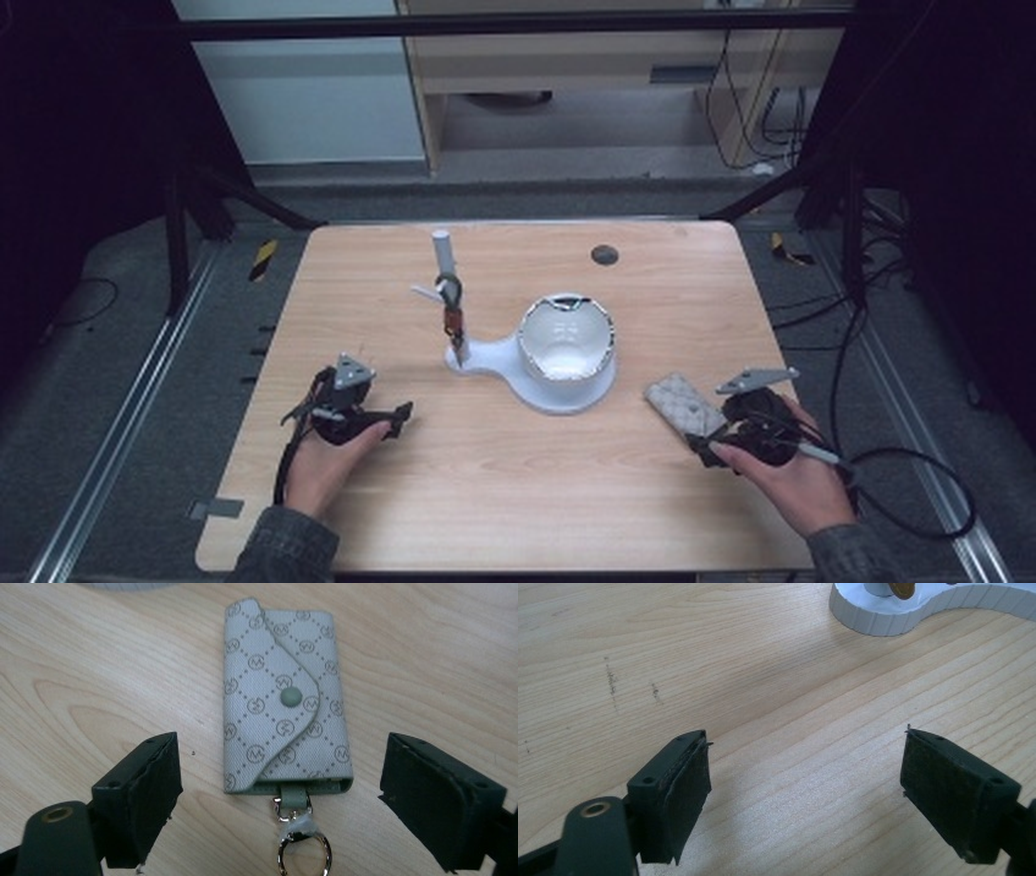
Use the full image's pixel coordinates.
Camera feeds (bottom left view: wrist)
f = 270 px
Does the key pouch located at (285,698) appear deeper in the image than point (434,716)? Write 1 for yes and 0 for no.

0

farther from camera: point (401,654) than point (288,731)? Write 1 for yes and 0 for no.

1

What depth would a depth sensor at the camera report for point (389,835)?

13.6 cm

How far is point (434,716) to point (389,835)?

7.5 cm

What's the z-distance of point (78,710) from the camera?

15.0 cm

From where this photo was taken, how far away is point (327,808)?

13.9 cm

